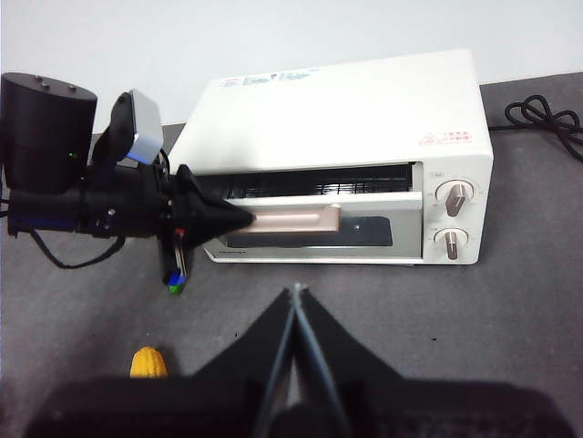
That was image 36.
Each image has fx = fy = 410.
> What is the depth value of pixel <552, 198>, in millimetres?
585
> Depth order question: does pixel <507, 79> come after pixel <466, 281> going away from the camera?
Yep.
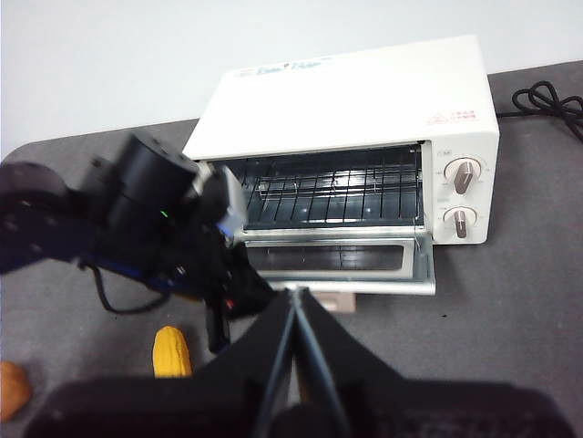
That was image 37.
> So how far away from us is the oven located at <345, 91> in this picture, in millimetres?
515
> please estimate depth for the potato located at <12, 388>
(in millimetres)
519
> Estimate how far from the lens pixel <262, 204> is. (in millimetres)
645
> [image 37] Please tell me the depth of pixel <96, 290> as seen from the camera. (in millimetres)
660
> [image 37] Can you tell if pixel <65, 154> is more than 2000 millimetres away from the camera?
Nope.
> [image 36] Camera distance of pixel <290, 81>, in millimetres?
553
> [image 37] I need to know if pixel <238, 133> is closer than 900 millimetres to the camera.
Yep.
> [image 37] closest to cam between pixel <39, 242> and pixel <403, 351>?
pixel <39, 242>
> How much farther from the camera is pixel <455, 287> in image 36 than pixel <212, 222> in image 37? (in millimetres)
163
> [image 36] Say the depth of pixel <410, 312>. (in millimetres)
513
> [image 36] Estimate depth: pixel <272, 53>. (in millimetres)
785
